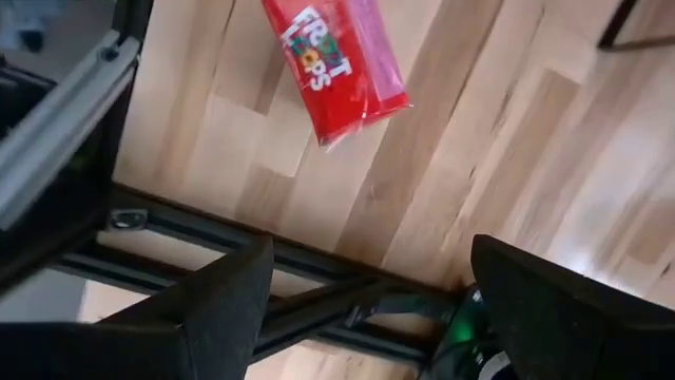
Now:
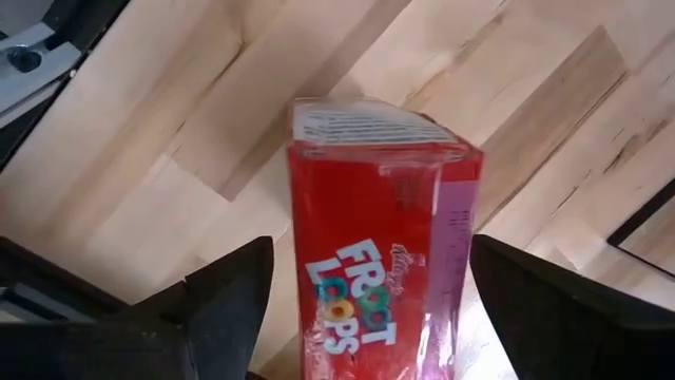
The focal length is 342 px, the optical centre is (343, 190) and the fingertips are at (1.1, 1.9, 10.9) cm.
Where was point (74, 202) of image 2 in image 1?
[167, 150]
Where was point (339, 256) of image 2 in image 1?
[296, 22]
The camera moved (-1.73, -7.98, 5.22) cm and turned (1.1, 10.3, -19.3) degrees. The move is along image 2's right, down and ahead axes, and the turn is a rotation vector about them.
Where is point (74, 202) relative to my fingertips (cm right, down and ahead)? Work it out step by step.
Match in image 1: (167, 150)
Lens distortion: small
Without the rotation = (167, 150) rotated by (-1.1, -10.3, 19.3) degrees = (108, 79)
Parallax in y = 79 - 202 = -123 px
Pixels from centre = 79 - 190 = -111 px
Depth = (focal length * move down - pixels from centre * move ahead) / parallax = (342 * (-7.98) - (-111) * 5.22) / (-123) = (-2729.16 - (-579.42)) / (-123) = -2149.74 / (-123) = 17.5 cm
Right of the camera: about -14.0 cm
Down from the camera: about 0.6 cm
Offset = (right, down, depth) - fingertips = (-14.0, 0.6, 17.5) - (1.1, 1.9, 10.9) = (-15.1, -1.3, 6.6) cm
Would the fingertips close on that exact spot? no
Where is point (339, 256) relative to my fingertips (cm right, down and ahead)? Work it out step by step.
Match in image 1: (296, 22)
Lens distortion: small
Without the rotation = (296, 22) rotated by (-1.1, -10.3, 19.3) degrees = (292, 9)
Parallax in y = 9 - 256 = -247 px
Pixels from centre = 9 - 190 = -181 px
Depth = (focal length * move down - pixels from centre * move ahead) / parallax = (342 * (-7.98) - (-181) * 5.22) / (-247) = (-2729.16 - (-944.82)) / (-247) = -1784.34 / (-247) = 7.2 cm
Right of the camera = (x - centre x) * depth / focal length = (339 - 343) * 7.2 / 342 = -0.1 cm
Down from the camera = (y - centre y) * depth / focal length = (256 - 190) * 7.2 / 342 = 1.4 cm
Offset = (right, down, depth) - fingertips = (-0.1, 1.4, 7.2) - (1.1, 1.9, 10.9) = (-1.2, -0.5, -3.7) cm
Would the fingertips close on that exact spot? maybe
